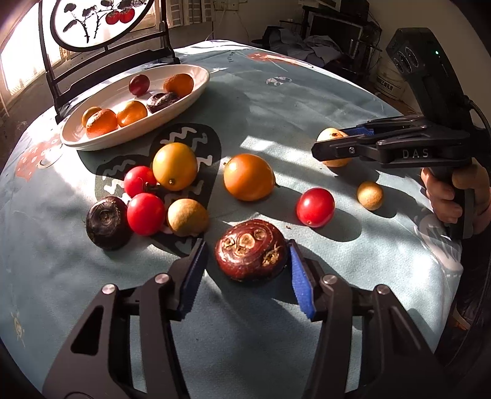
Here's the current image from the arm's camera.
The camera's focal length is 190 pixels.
If I exchange the positions of the dark round fruit at (106, 222) and the small tan fruit at (188, 216), which way does the dark round fruit at (106, 222) travel in this photo, left or right? -> right
If a robot used the small tan fruit at (188, 216)'s position as its estimate of where the dark round fruit at (106, 222) is, which way would that estimate be off in the image, right or left? -> right
